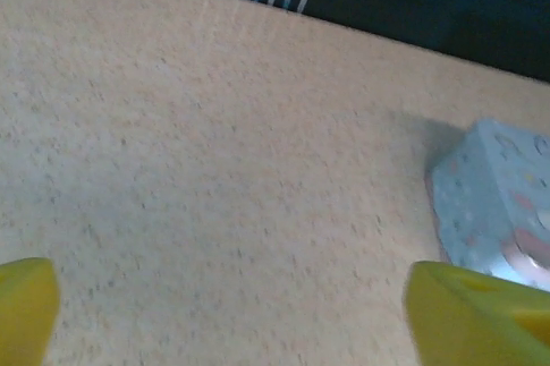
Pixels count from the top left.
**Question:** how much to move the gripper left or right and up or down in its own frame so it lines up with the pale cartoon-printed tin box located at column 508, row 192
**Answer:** 191mm to the right / 107mm down.

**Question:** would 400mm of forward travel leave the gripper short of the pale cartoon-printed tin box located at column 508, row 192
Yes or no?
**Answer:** No.

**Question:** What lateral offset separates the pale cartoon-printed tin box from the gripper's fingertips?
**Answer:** 191mm to the right.

